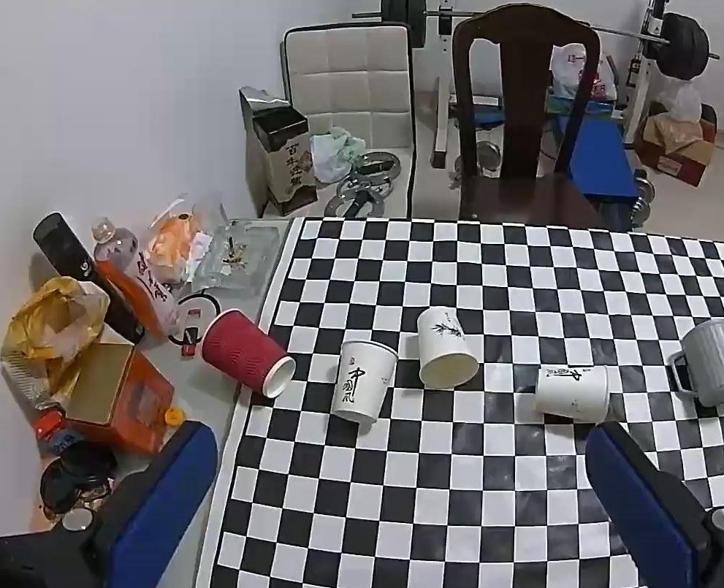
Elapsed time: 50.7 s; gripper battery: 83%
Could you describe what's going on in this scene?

Several cups, some upright or tilted and some on their sides, are spread over a black and white checkered surface, with two blue gripper parts at the lower edges. Bottles, bags and a box clutter the left side. Behind the table are chairs and some weightlifting gear.

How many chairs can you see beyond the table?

There are two chairs beyond the table.

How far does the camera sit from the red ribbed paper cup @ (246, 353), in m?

0.543 m

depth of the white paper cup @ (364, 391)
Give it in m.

0.509 m

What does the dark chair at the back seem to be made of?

It seems to be made of wood.

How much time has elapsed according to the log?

The elapsed time is 50.7 s.

